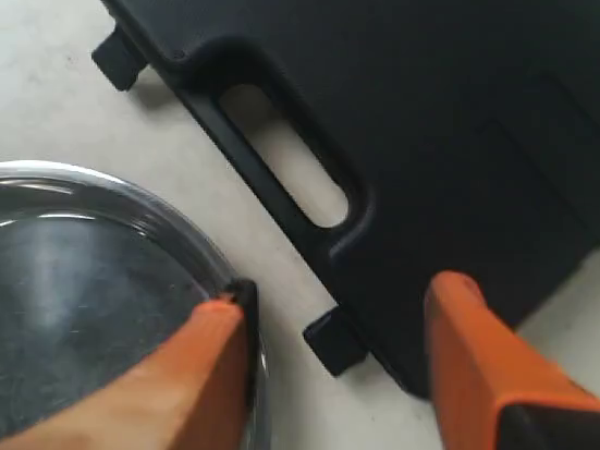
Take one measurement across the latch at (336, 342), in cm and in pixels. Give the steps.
Actual span ≈ 2.8 cm
Opposite edges: (320, 318), (352, 366)
Span in pixels = sqrt((352 - 320)^2 + (366 - 318)^2) = 58 px
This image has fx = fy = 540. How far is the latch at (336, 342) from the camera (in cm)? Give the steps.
Depth = focal length * actual span / span in pixels = 540 * 2.8 / 58 = 26.1 cm
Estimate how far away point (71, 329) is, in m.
0.282
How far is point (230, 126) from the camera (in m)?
0.270
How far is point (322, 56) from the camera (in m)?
0.260
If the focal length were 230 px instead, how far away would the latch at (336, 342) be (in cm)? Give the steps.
Depth = focal length * actual span / span in pixels = 230 * 2.8 / 58 = 11.1 cm
